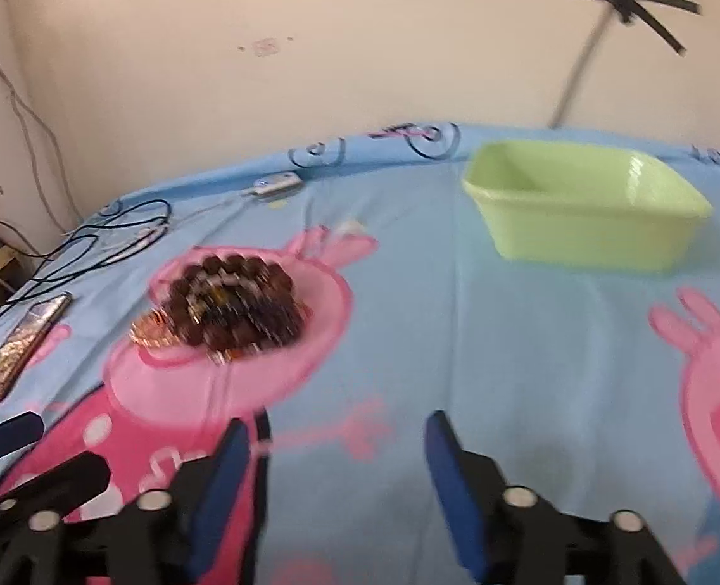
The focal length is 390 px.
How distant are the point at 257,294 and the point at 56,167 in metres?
0.737

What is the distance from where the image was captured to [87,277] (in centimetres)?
39.5

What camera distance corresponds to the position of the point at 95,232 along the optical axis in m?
0.584

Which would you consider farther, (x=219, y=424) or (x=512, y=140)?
(x=512, y=140)

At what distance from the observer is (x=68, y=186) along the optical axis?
0.646 m

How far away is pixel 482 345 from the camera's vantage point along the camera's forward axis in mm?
187

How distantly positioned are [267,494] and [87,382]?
0.579 feet

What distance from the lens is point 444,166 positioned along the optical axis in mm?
458

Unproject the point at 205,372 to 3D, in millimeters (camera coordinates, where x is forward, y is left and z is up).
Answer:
(206, 88, -45)

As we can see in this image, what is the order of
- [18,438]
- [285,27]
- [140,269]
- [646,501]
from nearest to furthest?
[646,501], [18,438], [140,269], [285,27]

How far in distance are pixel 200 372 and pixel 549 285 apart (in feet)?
0.702

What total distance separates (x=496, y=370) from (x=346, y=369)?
0.073 meters

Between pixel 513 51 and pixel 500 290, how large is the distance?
0.382 meters

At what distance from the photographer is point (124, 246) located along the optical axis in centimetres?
46.1

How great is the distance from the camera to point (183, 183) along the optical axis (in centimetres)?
58.0

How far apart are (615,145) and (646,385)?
1.328 feet

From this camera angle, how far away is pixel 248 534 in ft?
0.396

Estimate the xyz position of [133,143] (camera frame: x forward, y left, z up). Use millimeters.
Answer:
(576, 398, 279)

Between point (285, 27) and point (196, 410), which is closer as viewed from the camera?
point (196, 410)

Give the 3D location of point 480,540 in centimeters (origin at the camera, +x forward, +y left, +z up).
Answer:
(6.3, -2.5, -4.8)

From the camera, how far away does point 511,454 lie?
0.133 meters

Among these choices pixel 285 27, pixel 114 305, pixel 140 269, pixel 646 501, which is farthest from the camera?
pixel 285 27

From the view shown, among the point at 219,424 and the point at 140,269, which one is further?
the point at 140,269
